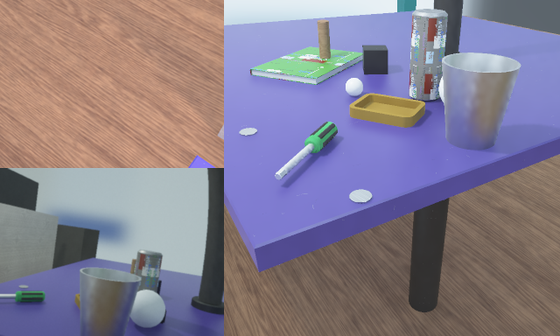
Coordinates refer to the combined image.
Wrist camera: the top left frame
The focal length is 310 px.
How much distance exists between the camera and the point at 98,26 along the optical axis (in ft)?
4.657

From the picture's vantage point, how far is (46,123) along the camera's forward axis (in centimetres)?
127.1

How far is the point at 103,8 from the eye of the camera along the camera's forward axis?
145.5 centimetres

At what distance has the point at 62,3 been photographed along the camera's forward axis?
1.509m

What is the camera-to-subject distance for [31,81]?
4.475 ft
